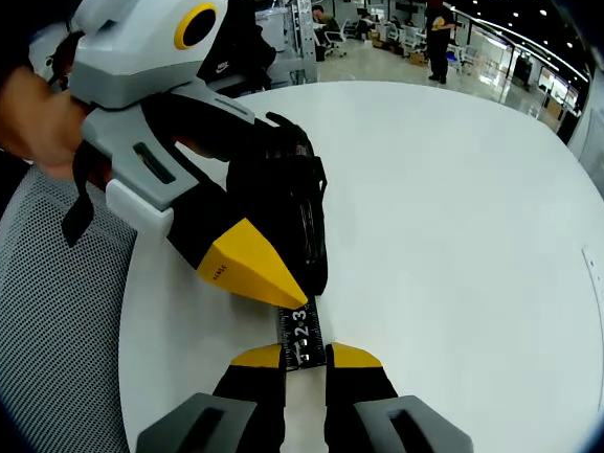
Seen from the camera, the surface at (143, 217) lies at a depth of 7.1 cm.
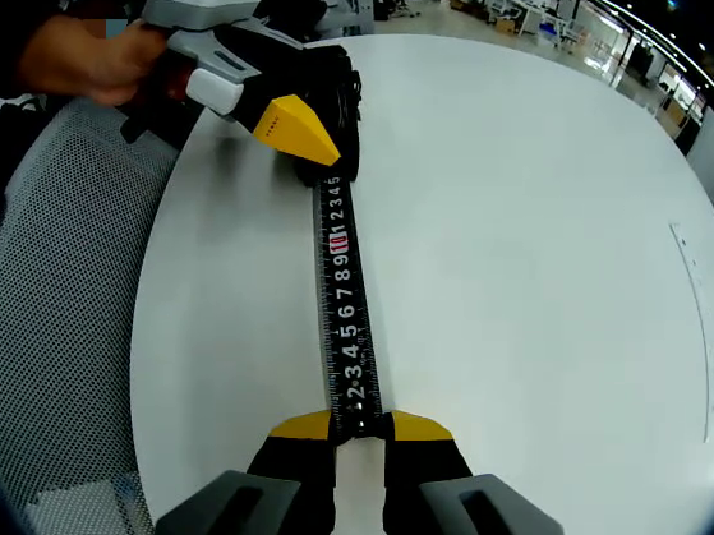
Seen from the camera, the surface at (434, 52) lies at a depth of 29.7 cm.
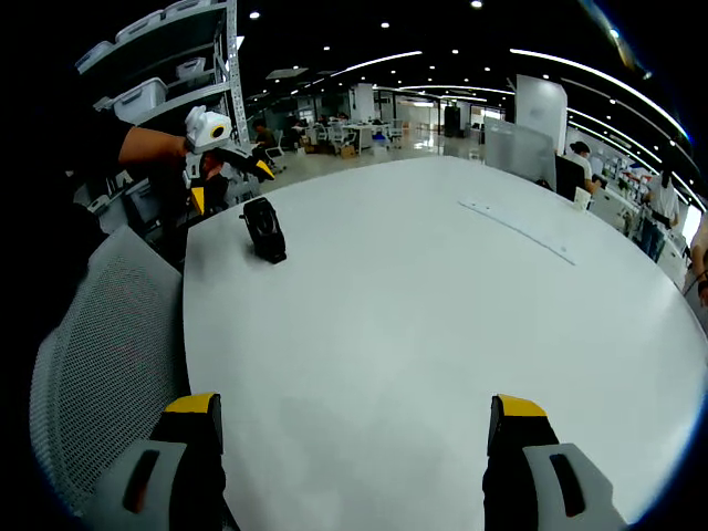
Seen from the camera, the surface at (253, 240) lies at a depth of 34.8 cm.
